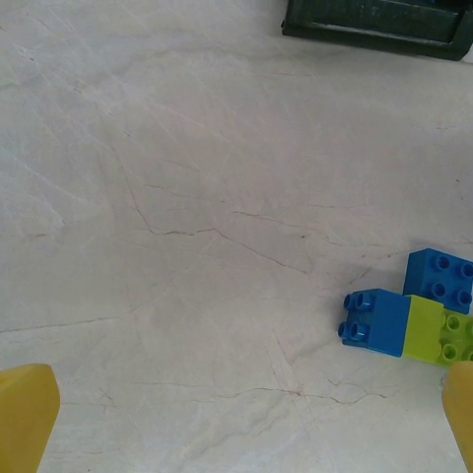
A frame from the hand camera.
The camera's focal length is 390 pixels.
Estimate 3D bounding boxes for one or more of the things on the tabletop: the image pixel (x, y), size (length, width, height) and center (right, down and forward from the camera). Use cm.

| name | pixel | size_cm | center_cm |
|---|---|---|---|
| blue toy brick | [376, 320] | [3.1, 2.7, 3.2] | [7.2, 4.6, 21.0] |

